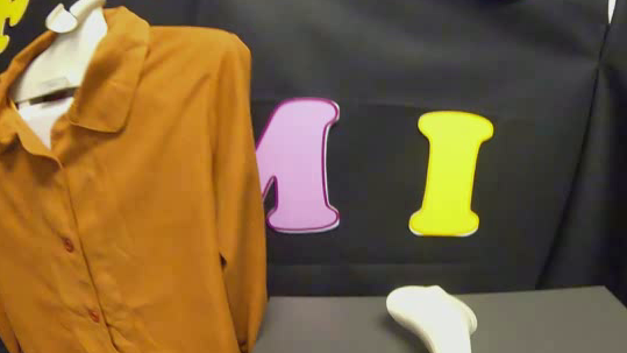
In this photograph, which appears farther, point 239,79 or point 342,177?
point 342,177

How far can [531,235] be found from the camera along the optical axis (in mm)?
809

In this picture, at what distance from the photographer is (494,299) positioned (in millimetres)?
445

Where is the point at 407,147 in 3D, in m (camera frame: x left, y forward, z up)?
(-0.188, 0.763, 0.072)

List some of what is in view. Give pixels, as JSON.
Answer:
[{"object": "white hanger", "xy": [63, 56]}]

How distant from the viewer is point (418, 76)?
28.58 inches

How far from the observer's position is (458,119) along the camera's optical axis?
744mm

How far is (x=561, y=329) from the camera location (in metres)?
0.360

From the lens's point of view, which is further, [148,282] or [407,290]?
[407,290]

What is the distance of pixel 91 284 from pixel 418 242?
0.671 m

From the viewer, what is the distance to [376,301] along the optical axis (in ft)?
1.545

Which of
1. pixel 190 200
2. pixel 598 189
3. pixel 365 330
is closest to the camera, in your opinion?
pixel 190 200

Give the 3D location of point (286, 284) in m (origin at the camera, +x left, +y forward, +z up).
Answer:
(0.067, 0.841, -0.279)

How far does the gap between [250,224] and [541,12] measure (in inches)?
30.90

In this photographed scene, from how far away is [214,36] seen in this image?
0.348m

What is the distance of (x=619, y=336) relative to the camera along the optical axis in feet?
1.054

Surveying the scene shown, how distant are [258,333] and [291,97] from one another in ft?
1.677

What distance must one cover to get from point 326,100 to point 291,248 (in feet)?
1.201
